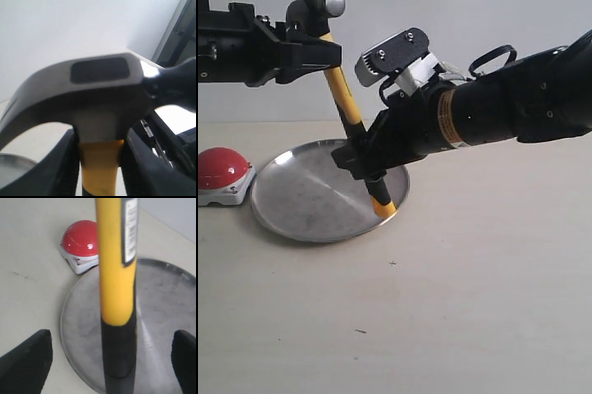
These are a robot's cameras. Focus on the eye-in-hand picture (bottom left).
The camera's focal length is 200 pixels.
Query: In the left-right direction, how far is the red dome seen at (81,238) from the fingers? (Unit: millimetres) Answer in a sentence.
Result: The left/right gap between the gripper fingers and the red dome seen at (81,238) measures 53 millimetres to the left.
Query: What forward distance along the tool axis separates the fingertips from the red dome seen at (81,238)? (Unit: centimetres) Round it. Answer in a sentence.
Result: Measured along the approach axis, the fingertips are short of the red dome seen at (81,238) by 29 centimetres.
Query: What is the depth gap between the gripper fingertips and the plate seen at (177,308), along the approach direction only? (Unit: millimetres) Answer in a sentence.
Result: Along the gripper's pointing direction, the plate seen at (177,308) lies ahead of the fingertips by 227 millimetres.
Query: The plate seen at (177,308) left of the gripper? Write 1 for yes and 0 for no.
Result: 0
